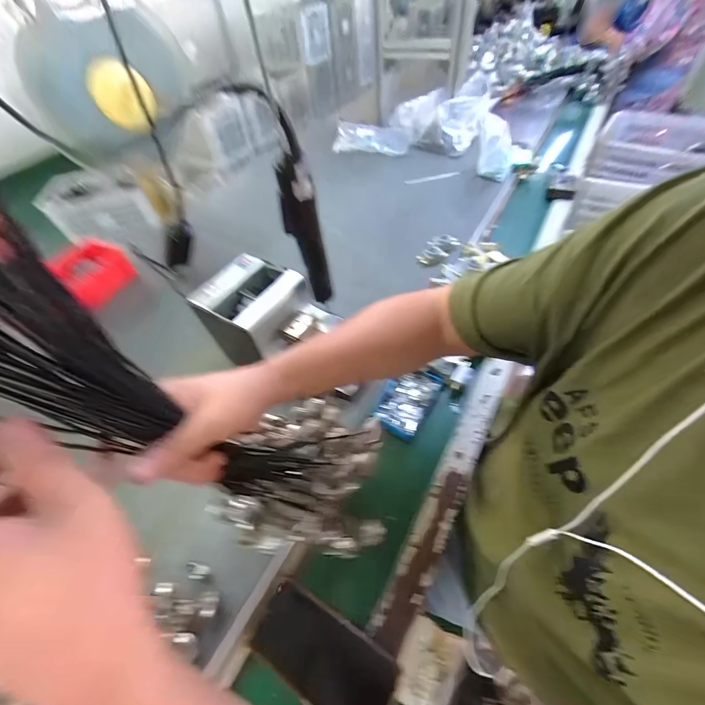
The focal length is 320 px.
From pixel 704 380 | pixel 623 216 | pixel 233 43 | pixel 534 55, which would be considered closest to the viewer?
pixel 704 380

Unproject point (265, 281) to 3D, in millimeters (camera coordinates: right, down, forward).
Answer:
(-136, -111, 497)

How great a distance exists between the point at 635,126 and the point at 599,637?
2428mm

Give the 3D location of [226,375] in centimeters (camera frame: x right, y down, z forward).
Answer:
(-10.4, 1.9, 26.1)

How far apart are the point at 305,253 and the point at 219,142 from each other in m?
1.77

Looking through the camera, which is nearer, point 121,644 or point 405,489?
point 121,644

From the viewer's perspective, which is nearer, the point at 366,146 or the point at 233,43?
the point at 366,146

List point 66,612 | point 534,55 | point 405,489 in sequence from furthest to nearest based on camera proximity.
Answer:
point 534,55 → point 405,489 → point 66,612

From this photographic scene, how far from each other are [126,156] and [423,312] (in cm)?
97.1

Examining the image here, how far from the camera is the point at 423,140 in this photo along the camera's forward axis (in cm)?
94.5

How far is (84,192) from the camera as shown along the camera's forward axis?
1.49 meters

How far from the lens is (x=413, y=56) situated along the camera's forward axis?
3.320ft

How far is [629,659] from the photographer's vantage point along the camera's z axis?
0.17 m

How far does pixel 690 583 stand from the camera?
15.9 cm

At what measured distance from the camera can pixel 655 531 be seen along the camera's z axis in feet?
0.59

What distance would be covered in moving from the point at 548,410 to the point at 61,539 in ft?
1.08

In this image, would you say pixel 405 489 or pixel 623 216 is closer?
pixel 623 216

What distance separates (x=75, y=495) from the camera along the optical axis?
0.513 ft

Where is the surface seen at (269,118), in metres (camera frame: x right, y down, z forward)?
(-0.437, -1.229, 1.670)

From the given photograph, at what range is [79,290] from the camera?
67.2 centimetres

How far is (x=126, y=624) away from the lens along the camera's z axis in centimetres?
14.6

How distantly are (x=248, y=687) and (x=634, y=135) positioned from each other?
8.518 feet

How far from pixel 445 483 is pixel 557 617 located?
0.677 ft
